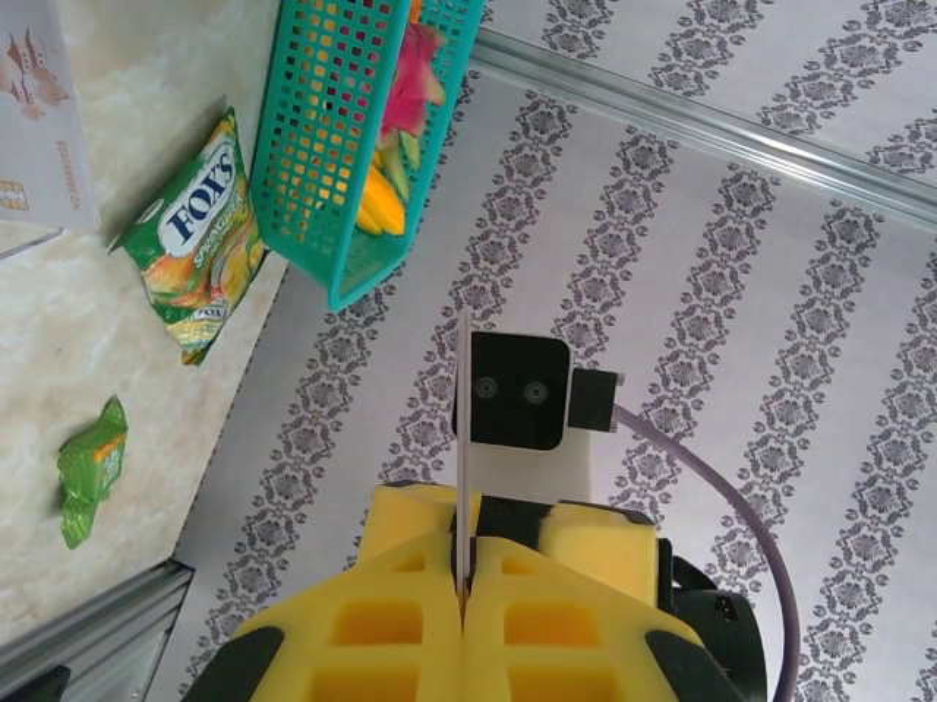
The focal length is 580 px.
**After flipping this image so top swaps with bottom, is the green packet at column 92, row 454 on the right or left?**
Left.

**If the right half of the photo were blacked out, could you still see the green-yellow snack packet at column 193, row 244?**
Yes.

